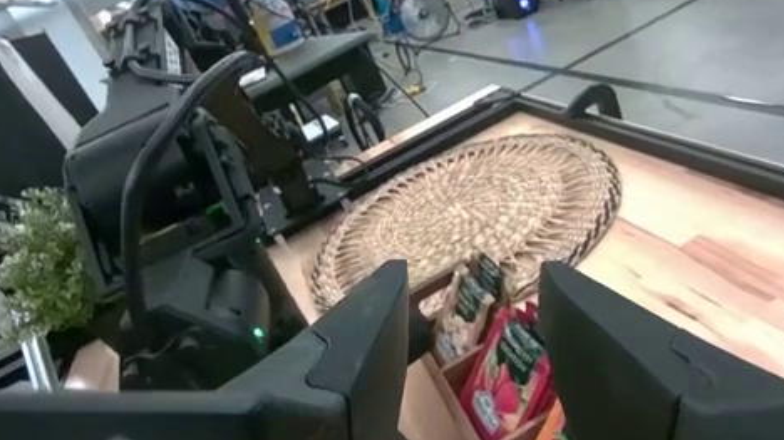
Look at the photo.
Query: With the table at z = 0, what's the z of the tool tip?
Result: 25.4 cm
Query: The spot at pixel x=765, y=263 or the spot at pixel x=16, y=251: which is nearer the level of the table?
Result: the spot at pixel x=765, y=263
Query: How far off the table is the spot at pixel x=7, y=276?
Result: 16.5 cm
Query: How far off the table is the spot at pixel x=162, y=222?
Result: 23.7 cm
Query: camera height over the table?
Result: 32.1 cm
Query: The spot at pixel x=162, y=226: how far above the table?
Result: 23.5 cm
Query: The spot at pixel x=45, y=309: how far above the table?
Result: 12.4 cm
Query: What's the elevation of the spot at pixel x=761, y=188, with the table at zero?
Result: 0.0 cm
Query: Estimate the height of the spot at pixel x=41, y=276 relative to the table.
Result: 15.4 cm
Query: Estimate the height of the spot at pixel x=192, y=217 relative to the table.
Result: 23.4 cm
